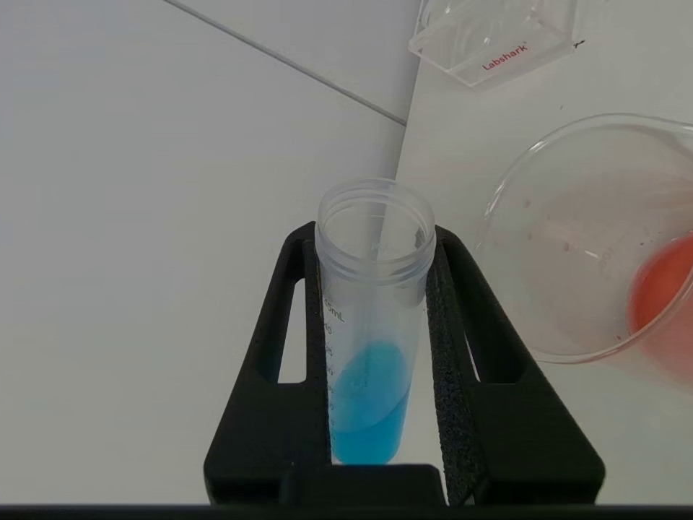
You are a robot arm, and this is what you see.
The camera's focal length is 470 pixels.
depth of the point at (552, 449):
66 mm
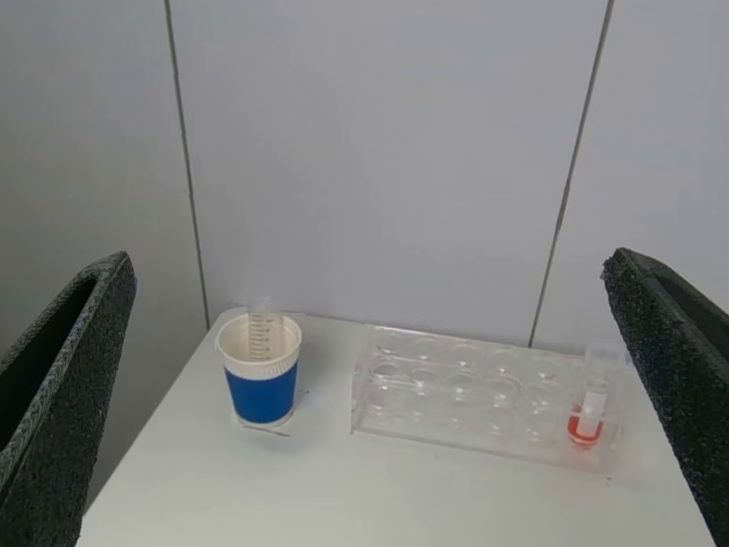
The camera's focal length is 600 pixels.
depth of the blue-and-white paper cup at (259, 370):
538 mm
